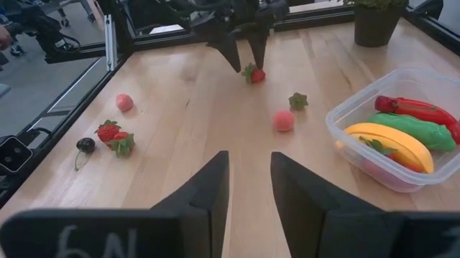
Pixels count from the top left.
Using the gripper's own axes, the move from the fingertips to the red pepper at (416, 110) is 0.226 m right, 0.024 m down and 0.183 m forward.
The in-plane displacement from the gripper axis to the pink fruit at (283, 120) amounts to 0.068 m right and 0.049 m down.
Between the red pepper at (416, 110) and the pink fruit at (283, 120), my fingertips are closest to the pink fruit.
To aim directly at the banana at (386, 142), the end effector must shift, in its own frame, down.
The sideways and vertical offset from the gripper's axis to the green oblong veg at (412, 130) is 0.205 m right and 0.041 m down.
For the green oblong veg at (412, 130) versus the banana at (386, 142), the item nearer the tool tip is the banana.
